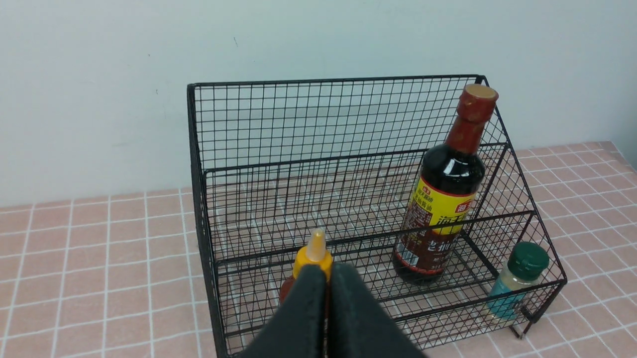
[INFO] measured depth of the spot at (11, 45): 49.0 cm
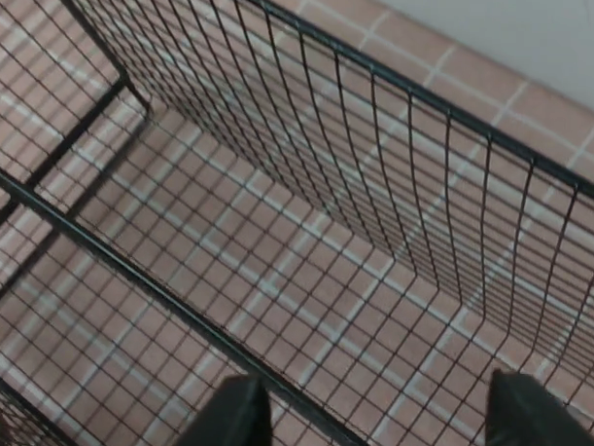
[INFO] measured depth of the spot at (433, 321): 46.9 cm
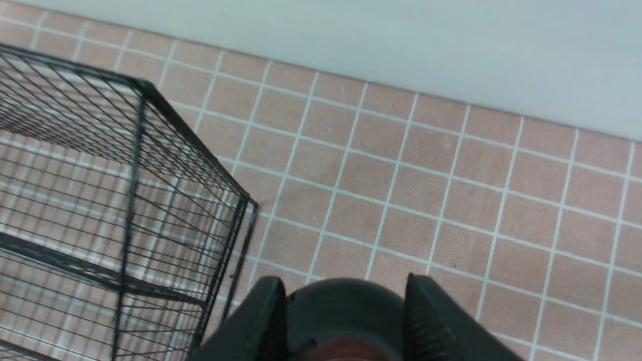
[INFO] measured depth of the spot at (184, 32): 47.9 cm
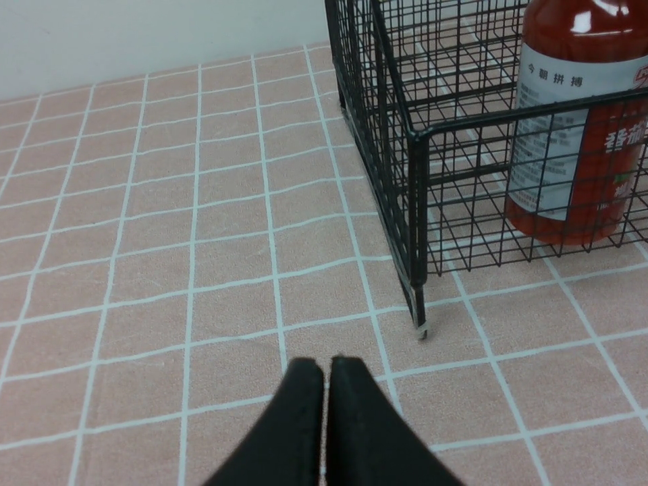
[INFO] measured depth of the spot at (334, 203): 38.5 cm
